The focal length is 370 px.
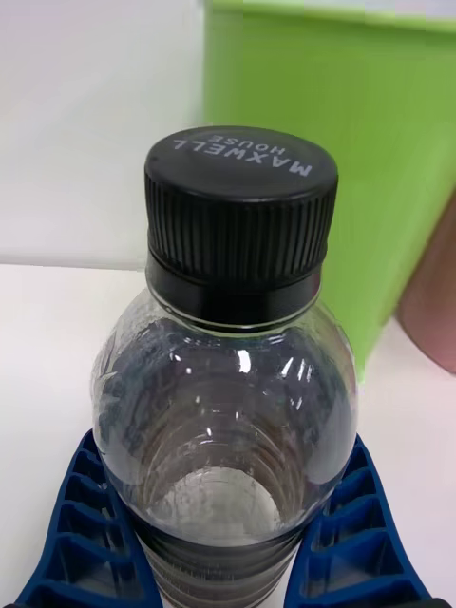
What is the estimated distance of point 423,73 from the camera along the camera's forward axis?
0.15m

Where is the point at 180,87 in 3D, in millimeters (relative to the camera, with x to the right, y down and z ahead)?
(-36, -175, 296)

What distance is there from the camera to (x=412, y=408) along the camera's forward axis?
0.28 metres

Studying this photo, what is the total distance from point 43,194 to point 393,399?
0.35 meters

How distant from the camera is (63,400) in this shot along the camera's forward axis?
0.847ft

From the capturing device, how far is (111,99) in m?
0.30

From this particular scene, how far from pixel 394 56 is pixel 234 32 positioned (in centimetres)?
6.7

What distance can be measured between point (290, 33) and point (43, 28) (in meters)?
0.23

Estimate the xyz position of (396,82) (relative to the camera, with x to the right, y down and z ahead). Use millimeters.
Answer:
(68, -90, 148)

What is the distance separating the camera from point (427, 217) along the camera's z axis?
8.39 inches

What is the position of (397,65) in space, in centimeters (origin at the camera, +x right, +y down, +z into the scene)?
(6.7, -9.4, 14.5)

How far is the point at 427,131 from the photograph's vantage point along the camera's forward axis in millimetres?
165

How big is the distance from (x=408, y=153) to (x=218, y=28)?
0.10 metres

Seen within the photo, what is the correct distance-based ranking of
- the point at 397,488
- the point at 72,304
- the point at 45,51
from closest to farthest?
the point at 397,488 → the point at 45,51 → the point at 72,304

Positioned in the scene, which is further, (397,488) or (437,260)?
(437,260)

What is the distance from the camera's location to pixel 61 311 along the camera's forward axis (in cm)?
33.5

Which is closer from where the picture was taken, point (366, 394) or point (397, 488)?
point (397, 488)

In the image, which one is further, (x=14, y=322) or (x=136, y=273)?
(x=136, y=273)

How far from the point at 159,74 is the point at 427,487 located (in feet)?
1.15

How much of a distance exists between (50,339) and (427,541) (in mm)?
292

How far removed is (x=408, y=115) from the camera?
158mm

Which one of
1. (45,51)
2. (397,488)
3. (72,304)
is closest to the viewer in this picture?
(397,488)

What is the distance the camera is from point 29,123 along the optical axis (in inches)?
12.21
